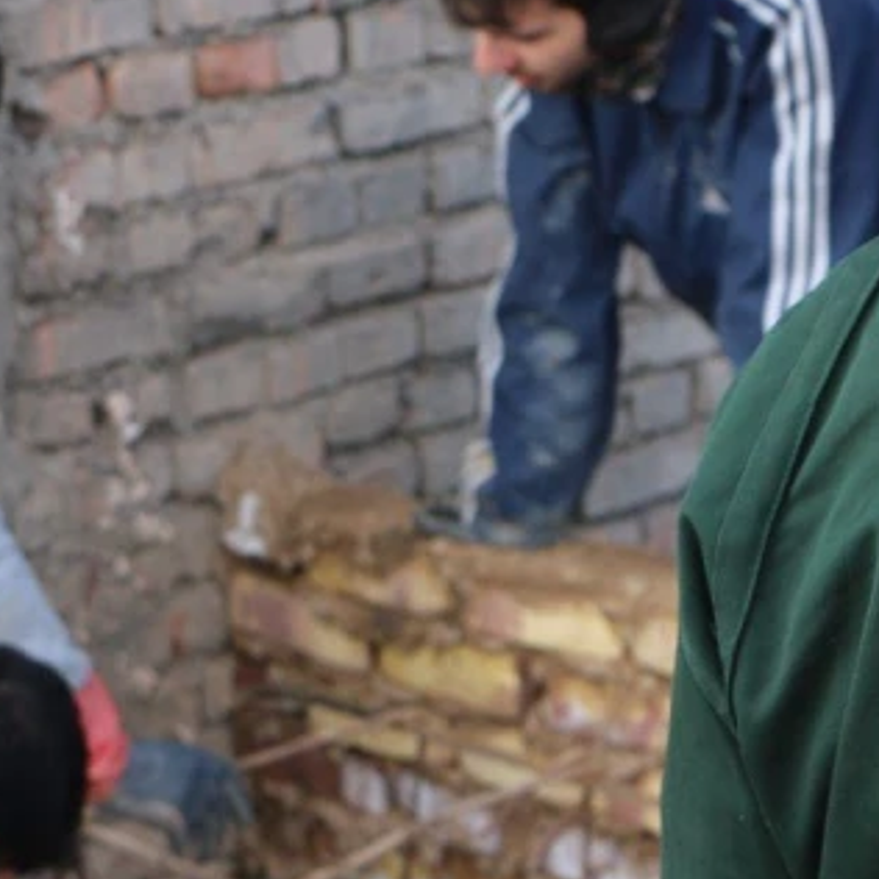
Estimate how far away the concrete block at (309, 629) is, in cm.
389.8
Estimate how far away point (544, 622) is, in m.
3.594
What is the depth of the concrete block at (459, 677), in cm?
372.3
